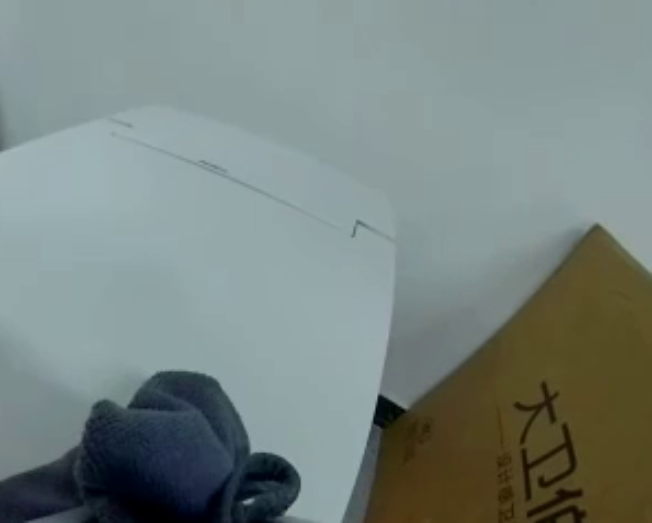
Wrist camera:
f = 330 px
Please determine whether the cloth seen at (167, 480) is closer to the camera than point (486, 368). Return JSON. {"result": true}
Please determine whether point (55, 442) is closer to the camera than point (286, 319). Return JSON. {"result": true}
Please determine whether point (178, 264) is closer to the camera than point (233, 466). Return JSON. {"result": false}
